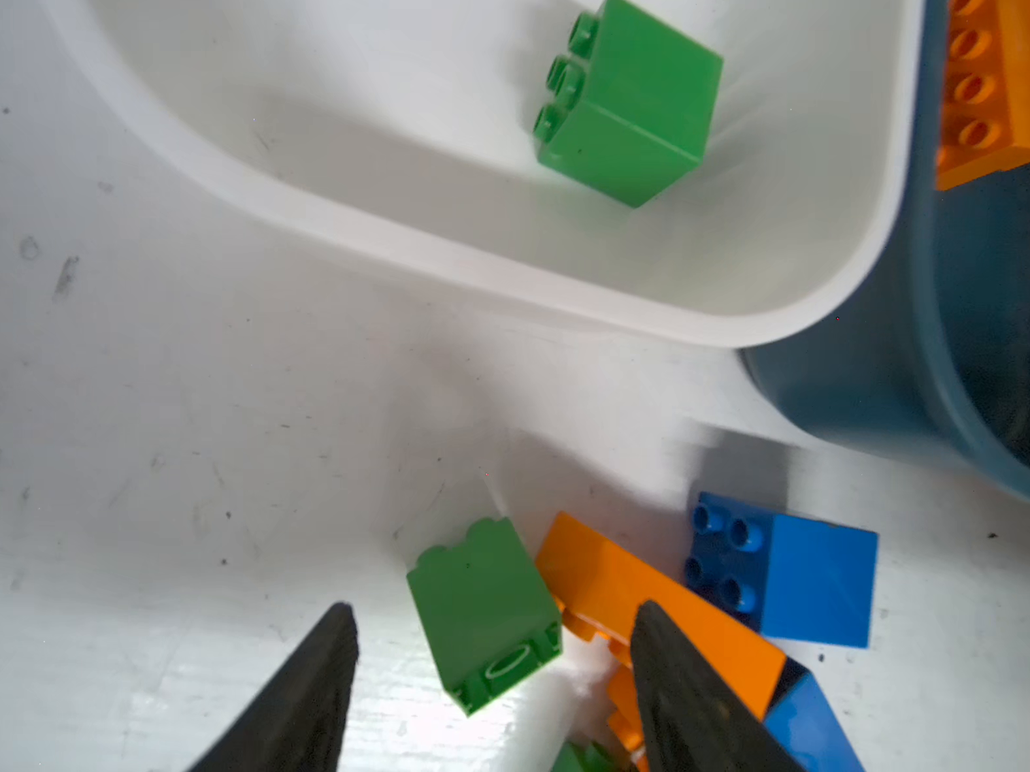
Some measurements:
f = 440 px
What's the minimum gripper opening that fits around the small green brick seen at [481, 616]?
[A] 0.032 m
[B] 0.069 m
[A] 0.032 m
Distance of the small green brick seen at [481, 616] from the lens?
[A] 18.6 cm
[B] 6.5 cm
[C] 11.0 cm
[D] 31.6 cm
[C] 11.0 cm
